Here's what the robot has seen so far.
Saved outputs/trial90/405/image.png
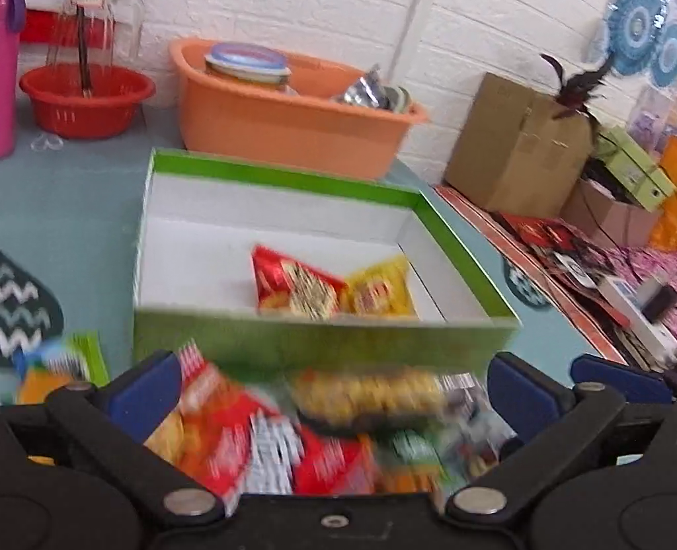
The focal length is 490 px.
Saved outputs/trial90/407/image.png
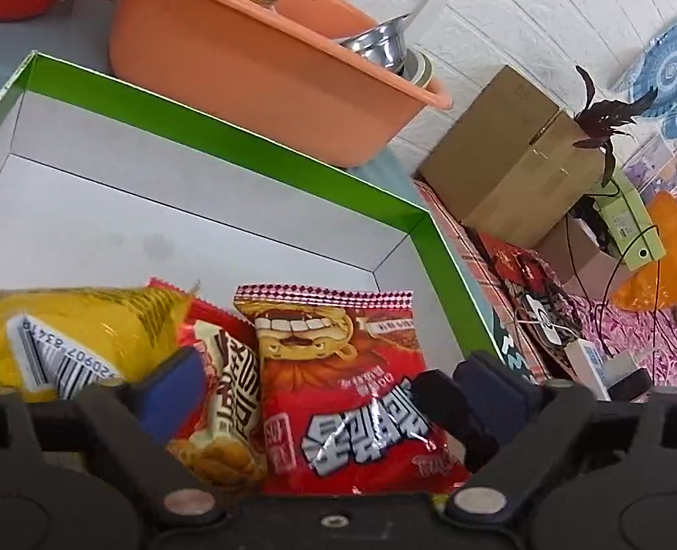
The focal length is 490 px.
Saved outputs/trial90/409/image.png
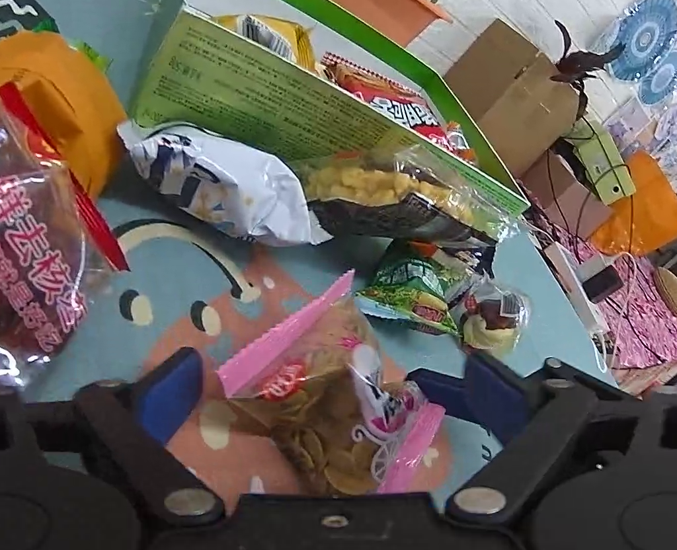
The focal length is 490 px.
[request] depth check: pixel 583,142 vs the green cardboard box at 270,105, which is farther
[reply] pixel 583,142
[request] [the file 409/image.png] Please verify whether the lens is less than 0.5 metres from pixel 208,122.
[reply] yep
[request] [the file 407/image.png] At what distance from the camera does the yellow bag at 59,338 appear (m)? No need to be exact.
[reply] 0.12
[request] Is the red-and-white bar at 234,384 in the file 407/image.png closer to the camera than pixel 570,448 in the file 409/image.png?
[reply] nope
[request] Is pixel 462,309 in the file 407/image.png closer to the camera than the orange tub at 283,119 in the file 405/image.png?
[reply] yep
